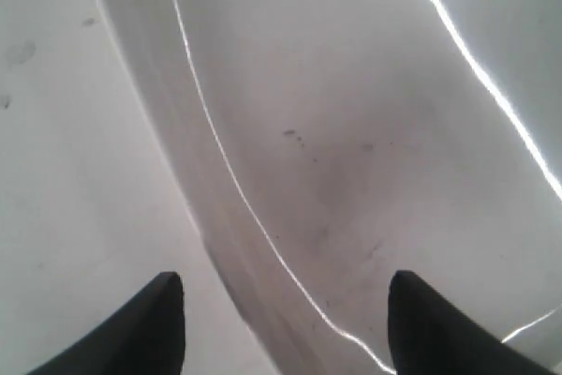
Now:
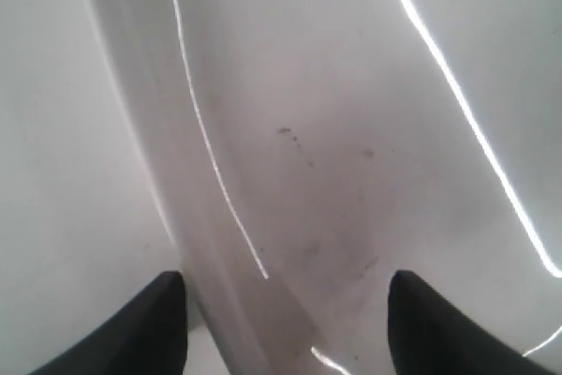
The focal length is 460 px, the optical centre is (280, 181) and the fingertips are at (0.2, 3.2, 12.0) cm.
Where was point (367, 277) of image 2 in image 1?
[376, 257]
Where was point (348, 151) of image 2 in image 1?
[350, 146]
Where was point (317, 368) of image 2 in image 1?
[335, 339]
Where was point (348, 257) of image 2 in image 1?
[356, 240]
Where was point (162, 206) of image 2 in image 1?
[186, 202]
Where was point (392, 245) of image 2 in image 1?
[397, 227]
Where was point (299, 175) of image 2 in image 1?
[305, 171]
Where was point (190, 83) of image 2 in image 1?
[200, 90]
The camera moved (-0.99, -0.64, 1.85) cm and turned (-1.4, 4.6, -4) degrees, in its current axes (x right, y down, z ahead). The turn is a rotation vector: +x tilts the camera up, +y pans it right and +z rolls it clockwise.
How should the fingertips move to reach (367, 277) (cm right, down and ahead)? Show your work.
Match in image 1: (376, 257)
Lens distortion: small
Corrected for the turn = (376, 257) rotated by (1.4, -4.6, 4) degrees = (333, 250)
Disparity in x = 333 − 367 = -34 px
Pixels from centre = 333 − 280 = 53 px
Depth = (focal length × move right − pixels from centre × move ahead) / disparity = (460 × (-0.99) − 53 × 1.85) / (-34) = (-455.4 − 98.05) / (-34) = -553.45 / (-34) = 16.3 cm
Right of the camera = (x − centre x) × depth / focal length = (367 − 280) × 16.3 / 460 = 3.1 cm
Down from the camera = (y − centre y) × depth / focal length = (277 − 181) × 16.3 / 460 = 3.4 cm
From the fingertips = (right, down, depth) − fingertips = (3.1, 3.4, 16.3) − (0.2, 3.2, 12.0) = (2.9, 0.2, 4.3) cm
Is that point where the fingertips would close? no
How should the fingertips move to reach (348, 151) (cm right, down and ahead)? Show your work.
Match in image 1: (350, 146)
Lens distortion: small
Corrected for the turn = (350, 146) rotated by (1.4, -4.6, 4) degrees = (315, 139)
Disparity in x = 315 − 348 = -33 px
Pixels from centre = 315 − 280 = 35 px
Depth = (focal length × move right − pixels from centre × move ahead) / disparity = (460 × (-0.99) − 35 × 1.85) / (-33) = (-455.4 − 64.75) / (-33) = -520.15 / (-33) = 15.8 cm
Right of the camera = (x − centre x) × depth / focal length = (348 − 280) × 15.8 / 460 = 2.3 cm
Down from the camera = (y − centre y) × depth / focal length = (151 − 181) × 15.8 / 460 = -1.0 cm
From the fingertips = (right, down, depth) − fingertips = (2.3, -1.0, 15.8) − (0.2, 3.2, 12.0) = (2.1, -4.2, 3.8) cm
Is that point where the fingertips would close? no
